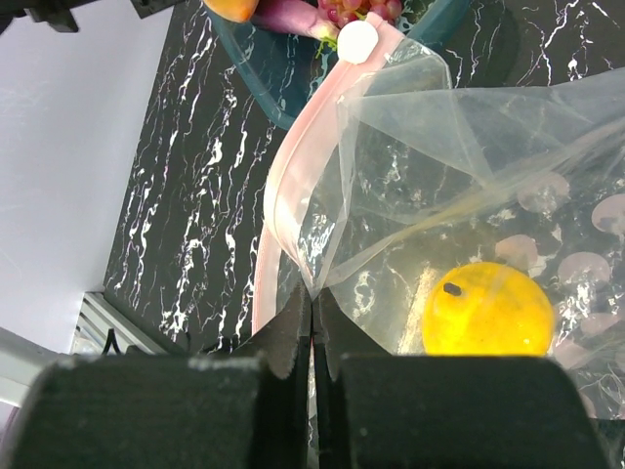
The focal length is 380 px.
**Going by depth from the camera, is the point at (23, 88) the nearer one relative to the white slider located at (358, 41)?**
no

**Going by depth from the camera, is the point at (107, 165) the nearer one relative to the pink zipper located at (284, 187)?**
no

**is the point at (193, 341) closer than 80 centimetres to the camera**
yes

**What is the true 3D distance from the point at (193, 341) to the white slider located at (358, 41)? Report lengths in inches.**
19.5 inches

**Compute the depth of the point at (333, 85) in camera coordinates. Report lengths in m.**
0.153 metres

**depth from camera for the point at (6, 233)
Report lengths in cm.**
63.9 centimetres

